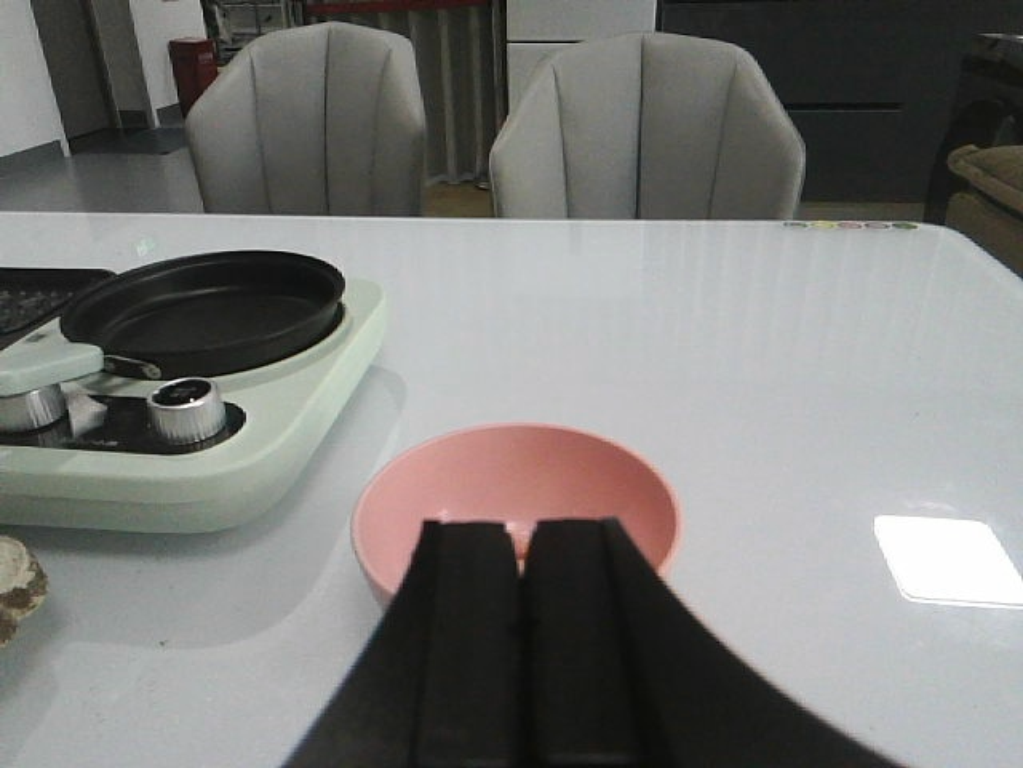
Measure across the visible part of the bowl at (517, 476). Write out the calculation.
Real span ≈ 13.5 cm
Edge pixels: (352, 523), (672, 489)
Span in the image = √((672 - 352)² + (523 - 489)²) = 322 px
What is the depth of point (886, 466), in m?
0.449
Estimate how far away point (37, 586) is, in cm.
32.4
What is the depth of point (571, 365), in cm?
57.0
